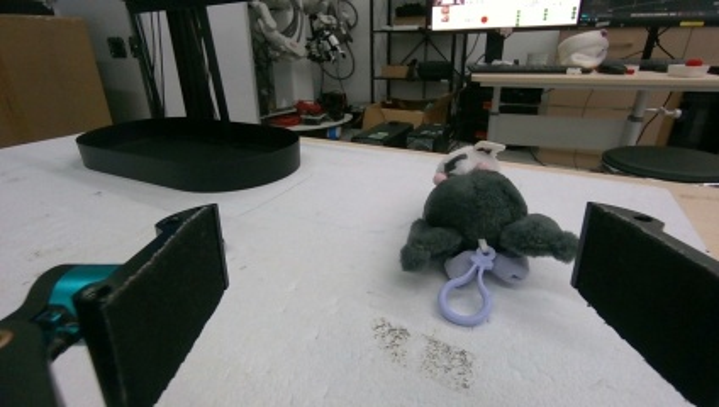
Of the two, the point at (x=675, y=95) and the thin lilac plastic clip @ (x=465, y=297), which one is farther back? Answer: The point at (x=675, y=95)
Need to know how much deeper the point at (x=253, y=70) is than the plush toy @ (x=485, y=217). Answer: Approximately 217.8 cm
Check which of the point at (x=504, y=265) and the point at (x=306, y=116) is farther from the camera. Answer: The point at (x=306, y=116)
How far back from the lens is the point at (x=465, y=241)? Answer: Approximately 21.7 cm
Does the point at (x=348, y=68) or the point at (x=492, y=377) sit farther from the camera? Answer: The point at (x=348, y=68)
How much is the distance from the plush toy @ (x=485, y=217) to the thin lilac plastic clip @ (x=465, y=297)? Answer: Approximately 4.7 cm
